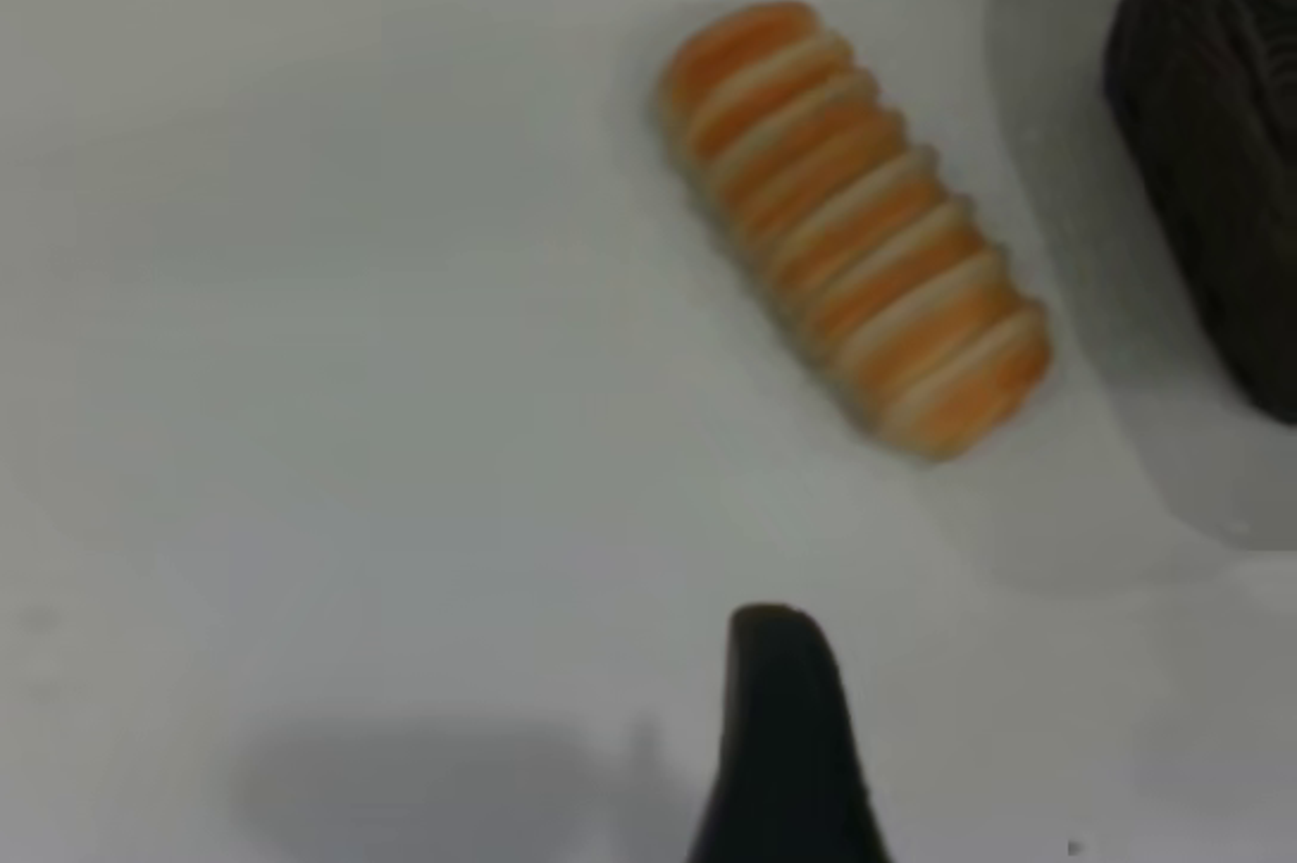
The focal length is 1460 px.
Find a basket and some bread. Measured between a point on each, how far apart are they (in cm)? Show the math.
Basket: at (1212, 101), depth ≈ 38.8 cm
Bread: at (857, 258), depth ≈ 41.7 cm
Difference in the image plane ≈ 9.5 cm
Depth difference = 41.7 − 38.8 = 2.9 cm
Total distance = √(difference in the image plane² + depth difference²) = √(9.5² + 2.9²) = 9.9 cm
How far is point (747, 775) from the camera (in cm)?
10.1
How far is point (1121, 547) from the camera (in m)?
0.44
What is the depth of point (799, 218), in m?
0.42
